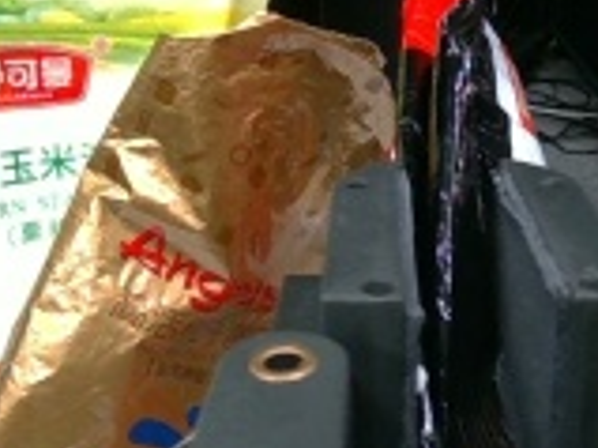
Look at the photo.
Quick one: depth of the brown pouch at <208, 190>, in cm? Leave out the unit.
Answer: 21.7
What is the distance between the camera and pixel <163, 438>, in cm? Leave out the unit.
Answer: 23.5
what is distance between the brown pouch at <208, 190> and pixel <389, 340>
Measure in cm. Leave out the unit.
Answer: 14.7
What is the distance between the camera and pixel <129, 295>, in cm? Leave out the unit.
Answer: 21.9
As seen in the photo, which lies farther from the camera: pixel <212, 272> or pixel <389, 340>?
Answer: pixel <212, 272>
Estimate the distance from the camera to pixel <69, 333>. Measure in cm. Leave out the unit.
Answer: 21.7
